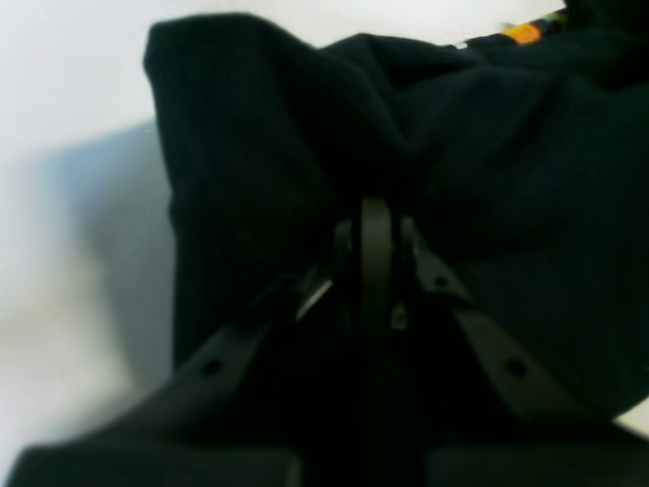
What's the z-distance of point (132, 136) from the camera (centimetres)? about 11 centimetres
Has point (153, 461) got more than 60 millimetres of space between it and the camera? no
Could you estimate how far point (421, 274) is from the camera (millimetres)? about 87 millimetres
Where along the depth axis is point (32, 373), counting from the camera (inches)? about 4 inches
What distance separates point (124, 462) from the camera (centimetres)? about 4 centimetres
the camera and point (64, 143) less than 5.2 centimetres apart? no
